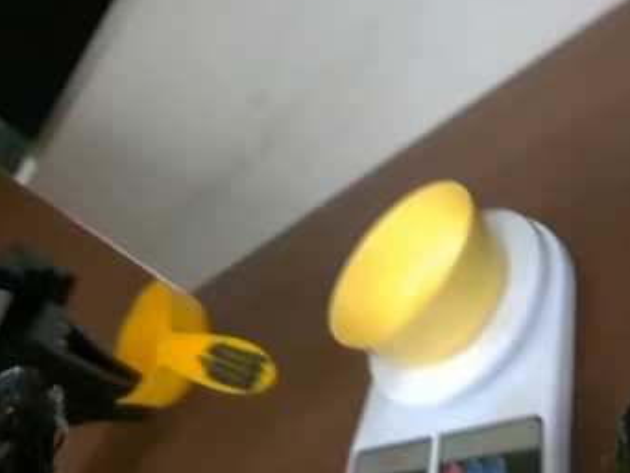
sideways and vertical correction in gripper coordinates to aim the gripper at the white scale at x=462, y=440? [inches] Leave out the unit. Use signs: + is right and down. [2.4, 7.2]
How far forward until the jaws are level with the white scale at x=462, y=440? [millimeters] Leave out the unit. 159
